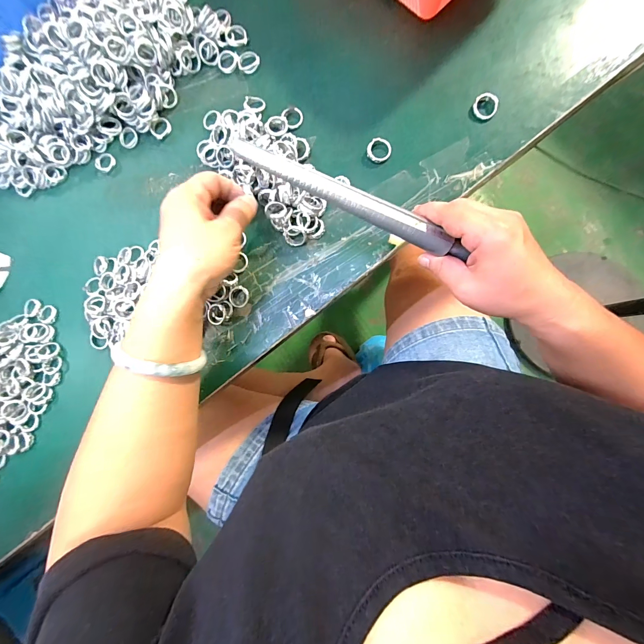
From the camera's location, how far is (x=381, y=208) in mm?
242

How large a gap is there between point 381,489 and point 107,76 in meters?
0.463

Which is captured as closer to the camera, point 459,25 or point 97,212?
point 459,25

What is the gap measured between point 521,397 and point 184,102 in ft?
1.410

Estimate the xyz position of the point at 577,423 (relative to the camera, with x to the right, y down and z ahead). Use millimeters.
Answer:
(136, 54, 166)

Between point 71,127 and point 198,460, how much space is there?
437mm

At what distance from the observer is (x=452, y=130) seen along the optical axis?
293 millimetres

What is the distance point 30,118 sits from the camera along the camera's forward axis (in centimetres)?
35.4

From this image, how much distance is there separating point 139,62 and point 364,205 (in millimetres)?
308

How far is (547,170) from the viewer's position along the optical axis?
0.913 metres

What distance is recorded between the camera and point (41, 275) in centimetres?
36.3

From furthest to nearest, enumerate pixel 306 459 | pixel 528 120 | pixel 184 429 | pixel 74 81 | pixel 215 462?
pixel 215 462
pixel 74 81
pixel 528 120
pixel 184 429
pixel 306 459

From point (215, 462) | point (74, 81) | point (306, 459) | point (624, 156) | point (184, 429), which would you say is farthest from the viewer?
point (624, 156)

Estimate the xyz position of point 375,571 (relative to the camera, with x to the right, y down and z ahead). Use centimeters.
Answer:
(2.5, 11.6, 14.4)

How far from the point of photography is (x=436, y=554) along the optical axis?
0.145m

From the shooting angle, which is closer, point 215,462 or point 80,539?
point 80,539

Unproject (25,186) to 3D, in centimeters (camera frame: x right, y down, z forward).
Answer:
(-35.1, -16.0, 36.8)

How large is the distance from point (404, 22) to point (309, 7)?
0.106 m

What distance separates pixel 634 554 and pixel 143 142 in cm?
49.6

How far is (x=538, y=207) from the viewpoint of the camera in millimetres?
943

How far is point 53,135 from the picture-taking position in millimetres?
351

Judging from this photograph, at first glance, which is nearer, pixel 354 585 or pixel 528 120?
pixel 354 585

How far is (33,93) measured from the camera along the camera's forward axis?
1.093ft
